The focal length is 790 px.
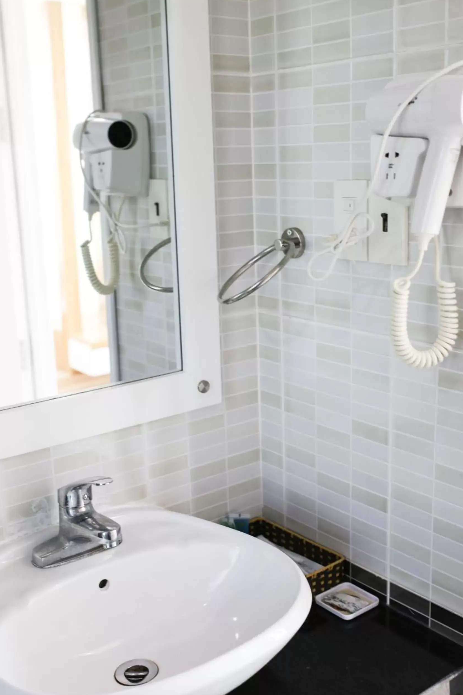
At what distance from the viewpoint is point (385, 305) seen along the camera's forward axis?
125cm

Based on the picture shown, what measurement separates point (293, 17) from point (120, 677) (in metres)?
1.08

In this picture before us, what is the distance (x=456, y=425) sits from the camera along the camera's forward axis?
1170 mm

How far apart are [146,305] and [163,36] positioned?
0.45m

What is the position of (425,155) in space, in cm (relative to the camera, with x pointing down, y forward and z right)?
(-26, 106, 26)

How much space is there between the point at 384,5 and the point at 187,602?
970 millimetres

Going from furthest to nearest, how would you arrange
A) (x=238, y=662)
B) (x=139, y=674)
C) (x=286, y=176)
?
(x=286, y=176)
(x=139, y=674)
(x=238, y=662)

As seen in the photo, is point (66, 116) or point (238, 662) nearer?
point (238, 662)

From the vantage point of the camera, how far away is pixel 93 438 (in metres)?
1.34

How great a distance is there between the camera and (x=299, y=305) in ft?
4.68

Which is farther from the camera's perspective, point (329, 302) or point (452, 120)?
point (329, 302)

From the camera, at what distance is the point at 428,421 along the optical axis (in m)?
1.21

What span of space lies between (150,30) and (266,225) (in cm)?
39

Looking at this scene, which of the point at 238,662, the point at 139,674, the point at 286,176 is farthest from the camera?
the point at 286,176

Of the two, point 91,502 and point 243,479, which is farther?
point 243,479

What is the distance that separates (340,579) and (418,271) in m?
0.57

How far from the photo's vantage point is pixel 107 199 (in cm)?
132

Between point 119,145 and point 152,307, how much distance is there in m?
0.28

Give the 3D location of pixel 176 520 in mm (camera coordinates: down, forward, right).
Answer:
(300, 1365, -94)

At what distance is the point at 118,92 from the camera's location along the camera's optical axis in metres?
1.31

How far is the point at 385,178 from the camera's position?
111 cm

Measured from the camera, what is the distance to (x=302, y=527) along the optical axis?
1510mm

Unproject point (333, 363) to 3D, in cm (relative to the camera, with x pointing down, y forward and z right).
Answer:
(3, 138, 18)
